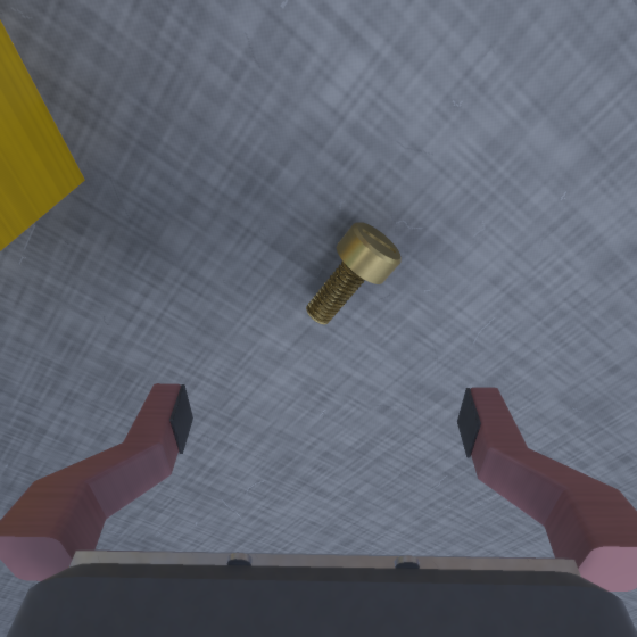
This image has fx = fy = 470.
Operator: How far does the camera sit from the bolt near 362,261?
(a) 25.1 centimeters (b) 57.7 centimeters (c) 16.5 centimeters (d) 38.0 centimeters
Robot: (c)
Operator: Tell me the distance from the viewpoint to pixel 561,436.
(a) 25.2 centimeters (b) 11.9 centimeters
Robot: (a)
Operator: From where this photo was taken, how far away is pixel 575,9?
(a) 14.0 centimeters (b) 21.3 centimeters
Robot: (a)
